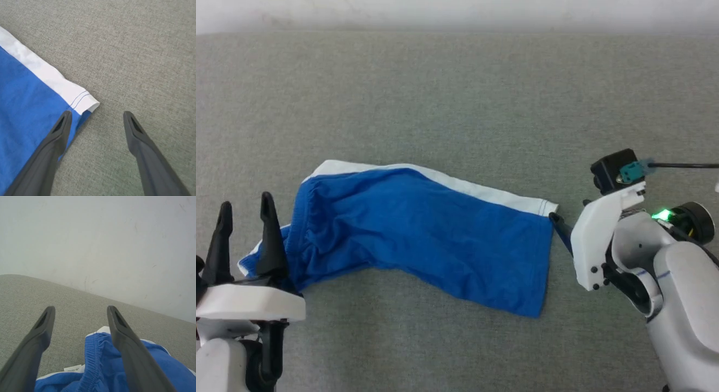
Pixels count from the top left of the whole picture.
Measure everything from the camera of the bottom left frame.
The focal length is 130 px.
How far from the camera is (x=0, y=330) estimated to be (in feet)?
0.713

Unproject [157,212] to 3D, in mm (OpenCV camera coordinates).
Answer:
(194, -264, 436)

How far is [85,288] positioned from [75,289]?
0.154 meters

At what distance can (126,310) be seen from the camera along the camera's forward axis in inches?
15.69

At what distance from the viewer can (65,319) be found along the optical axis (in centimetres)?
28.2

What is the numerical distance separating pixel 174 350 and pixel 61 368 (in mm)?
233

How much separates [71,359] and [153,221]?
477mm

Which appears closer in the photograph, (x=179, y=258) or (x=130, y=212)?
(x=130, y=212)

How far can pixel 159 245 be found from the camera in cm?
48.5

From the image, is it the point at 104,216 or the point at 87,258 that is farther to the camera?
the point at 87,258

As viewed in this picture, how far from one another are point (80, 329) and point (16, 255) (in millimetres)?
483

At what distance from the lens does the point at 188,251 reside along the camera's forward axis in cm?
48.8

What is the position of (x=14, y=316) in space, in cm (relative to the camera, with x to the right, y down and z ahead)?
(-16.7, 4.5, 25.3)

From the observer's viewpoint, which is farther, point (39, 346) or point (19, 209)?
point (19, 209)

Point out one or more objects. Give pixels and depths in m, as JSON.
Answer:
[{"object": "small white label", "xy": [73, 368], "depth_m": 0.196}, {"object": "gathered waistband", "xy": [93, 356], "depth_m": 0.159}]

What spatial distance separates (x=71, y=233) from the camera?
1.596 ft

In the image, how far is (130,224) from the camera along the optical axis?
1.505ft

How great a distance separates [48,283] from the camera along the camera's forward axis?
1.422ft
